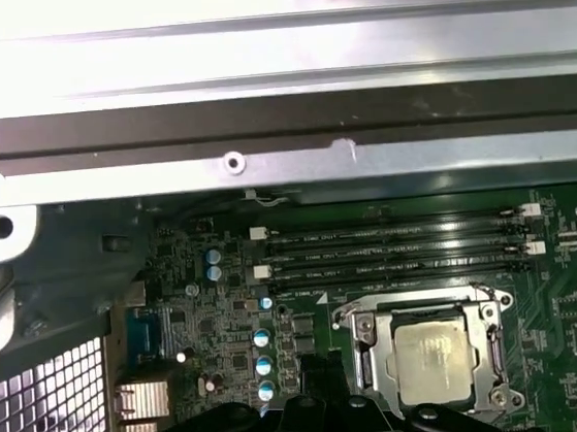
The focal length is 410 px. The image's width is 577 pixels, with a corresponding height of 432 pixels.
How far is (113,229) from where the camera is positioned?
15.0 centimetres

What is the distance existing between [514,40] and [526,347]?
0.632ft

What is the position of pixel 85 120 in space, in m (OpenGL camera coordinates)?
(-0.042, 0.020, -0.085)

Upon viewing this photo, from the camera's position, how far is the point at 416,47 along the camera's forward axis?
0.26 meters

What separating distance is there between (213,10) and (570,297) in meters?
0.28

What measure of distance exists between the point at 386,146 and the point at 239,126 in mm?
31

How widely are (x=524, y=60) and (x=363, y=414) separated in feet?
0.83

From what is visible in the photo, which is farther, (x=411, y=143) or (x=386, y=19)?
(x=386, y=19)

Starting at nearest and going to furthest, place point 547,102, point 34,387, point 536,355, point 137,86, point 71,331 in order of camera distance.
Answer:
point 547,102
point 34,387
point 71,331
point 536,355
point 137,86

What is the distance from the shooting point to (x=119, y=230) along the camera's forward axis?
0.15 m

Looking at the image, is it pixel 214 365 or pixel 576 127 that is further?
pixel 214 365

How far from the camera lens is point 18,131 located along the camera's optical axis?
0.09m

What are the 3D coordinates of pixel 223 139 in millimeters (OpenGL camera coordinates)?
(-13, 16, -85)

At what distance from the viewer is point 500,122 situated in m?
0.08

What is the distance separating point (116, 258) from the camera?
15.6 centimetres

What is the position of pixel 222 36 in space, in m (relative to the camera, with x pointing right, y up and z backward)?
(-0.042, 0.115, -0.262)

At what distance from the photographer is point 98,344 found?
19.1cm

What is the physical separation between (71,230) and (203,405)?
14.6cm

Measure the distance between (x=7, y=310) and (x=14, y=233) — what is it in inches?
1.02

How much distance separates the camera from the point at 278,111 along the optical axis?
0.08 metres

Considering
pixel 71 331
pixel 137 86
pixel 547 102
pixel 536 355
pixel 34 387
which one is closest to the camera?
pixel 547 102

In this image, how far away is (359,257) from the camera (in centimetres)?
22.9

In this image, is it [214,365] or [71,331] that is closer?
[71,331]
